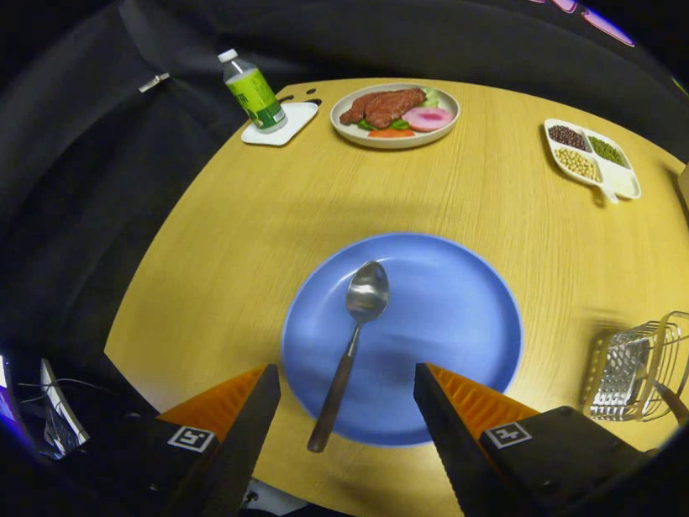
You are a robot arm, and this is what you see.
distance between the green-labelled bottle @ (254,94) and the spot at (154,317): 42.5 centimeters.
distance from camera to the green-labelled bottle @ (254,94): 35.9 centimeters.
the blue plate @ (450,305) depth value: 22.5 centimeters.
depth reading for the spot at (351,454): 18.1 centimeters.
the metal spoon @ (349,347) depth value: 22.7 centimeters.
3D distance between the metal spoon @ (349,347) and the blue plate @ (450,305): 9.7 centimeters.
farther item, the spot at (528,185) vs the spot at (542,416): The spot at (528,185).
